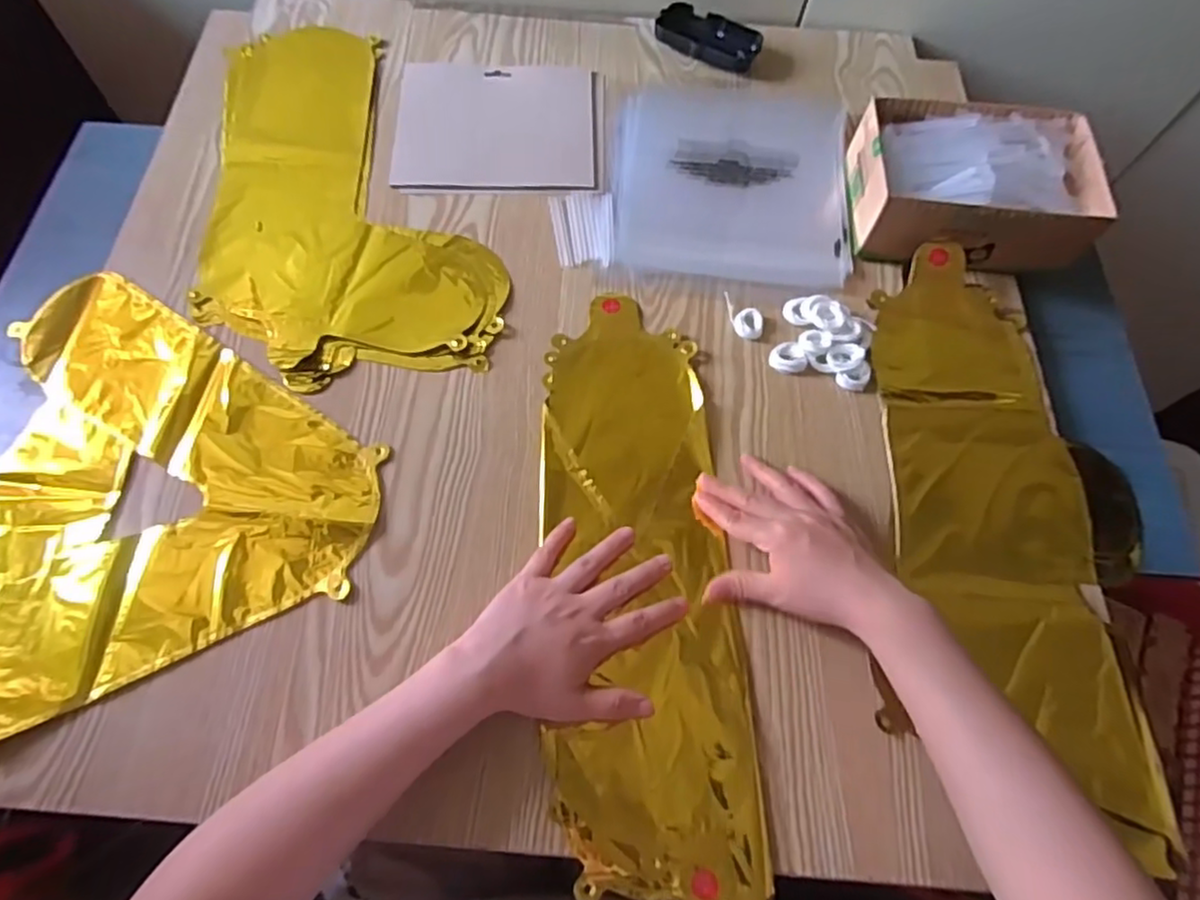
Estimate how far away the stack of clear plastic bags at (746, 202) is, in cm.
64.5
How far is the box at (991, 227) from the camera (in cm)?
58.7
